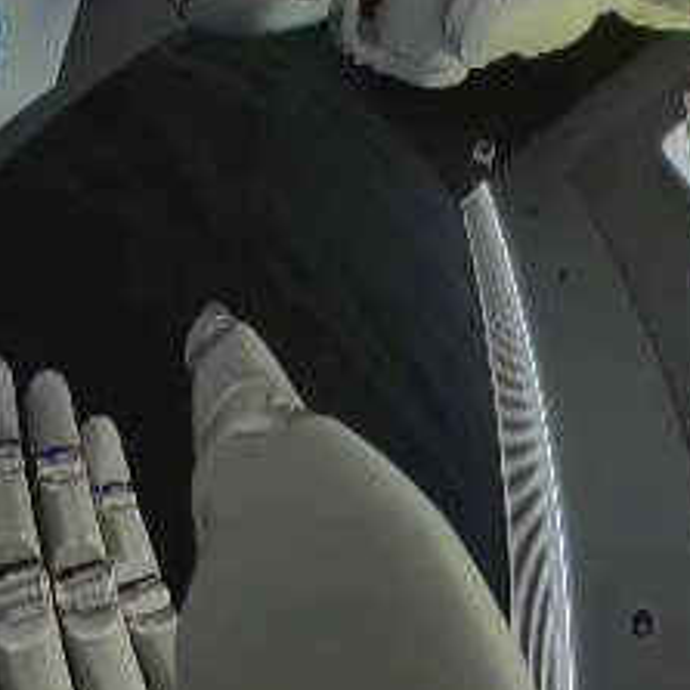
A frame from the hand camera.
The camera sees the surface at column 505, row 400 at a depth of 1.63 meters.
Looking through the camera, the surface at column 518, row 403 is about 1.63 meters away.
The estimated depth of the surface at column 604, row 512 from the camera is 1.23 meters.
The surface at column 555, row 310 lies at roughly 1.79 meters from the camera.
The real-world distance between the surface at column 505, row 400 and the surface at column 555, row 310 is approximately 0.44 meters.
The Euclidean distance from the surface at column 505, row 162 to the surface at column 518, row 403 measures 1.50 meters.
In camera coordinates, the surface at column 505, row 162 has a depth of 2.59 meters.
